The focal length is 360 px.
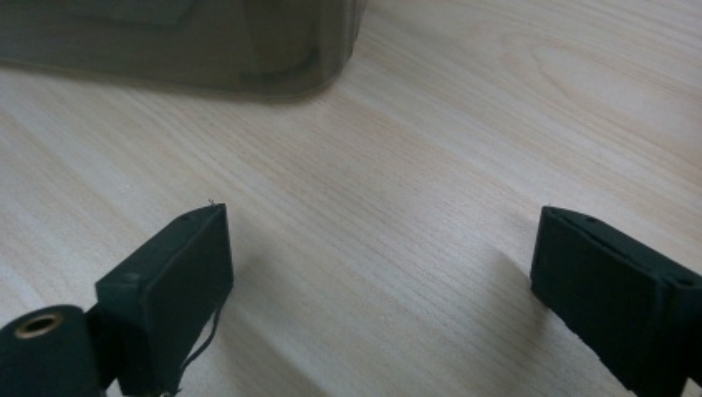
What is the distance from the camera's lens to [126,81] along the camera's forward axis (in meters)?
0.14

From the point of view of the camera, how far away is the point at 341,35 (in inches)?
5.31

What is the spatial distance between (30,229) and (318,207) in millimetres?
87

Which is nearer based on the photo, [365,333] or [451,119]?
[365,333]

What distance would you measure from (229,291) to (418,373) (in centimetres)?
5.4

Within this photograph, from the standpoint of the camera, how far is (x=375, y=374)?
3.57 inches

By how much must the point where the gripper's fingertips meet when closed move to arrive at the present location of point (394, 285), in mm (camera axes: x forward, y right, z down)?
(-11, 4, 18)

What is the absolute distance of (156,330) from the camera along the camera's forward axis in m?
0.06

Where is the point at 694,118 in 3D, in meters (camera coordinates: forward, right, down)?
(0.133, 0.128, -0.030)

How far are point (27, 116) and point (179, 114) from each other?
54 millimetres

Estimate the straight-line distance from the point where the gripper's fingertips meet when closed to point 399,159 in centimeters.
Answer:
2.3

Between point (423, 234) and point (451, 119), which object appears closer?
point (423, 234)

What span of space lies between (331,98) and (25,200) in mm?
105

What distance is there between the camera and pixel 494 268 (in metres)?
0.10

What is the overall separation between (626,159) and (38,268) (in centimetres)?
18.9

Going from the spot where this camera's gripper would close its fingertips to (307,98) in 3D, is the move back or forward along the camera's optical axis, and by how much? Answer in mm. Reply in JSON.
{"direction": "forward", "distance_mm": 22}

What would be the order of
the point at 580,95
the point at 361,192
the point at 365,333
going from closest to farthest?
the point at 365,333, the point at 361,192, the point at 580,95

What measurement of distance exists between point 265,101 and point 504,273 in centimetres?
10.0

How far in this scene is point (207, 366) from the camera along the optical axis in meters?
0.09

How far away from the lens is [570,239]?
0.253 feet

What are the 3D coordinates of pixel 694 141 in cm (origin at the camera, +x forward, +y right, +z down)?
(12.8, 12.3, -2.0)

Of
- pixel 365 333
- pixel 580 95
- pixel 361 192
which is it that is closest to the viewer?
pixel 365 333

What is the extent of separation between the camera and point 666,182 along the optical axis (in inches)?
4.71

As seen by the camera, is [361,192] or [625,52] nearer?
[361,192]

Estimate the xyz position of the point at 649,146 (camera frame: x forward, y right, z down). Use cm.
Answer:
(12.7, 10.6, -1.8)

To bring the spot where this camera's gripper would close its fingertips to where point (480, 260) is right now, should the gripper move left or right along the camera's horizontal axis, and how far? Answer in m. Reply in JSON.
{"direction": "right", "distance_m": 0.030}

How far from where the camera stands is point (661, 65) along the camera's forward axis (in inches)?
5.78
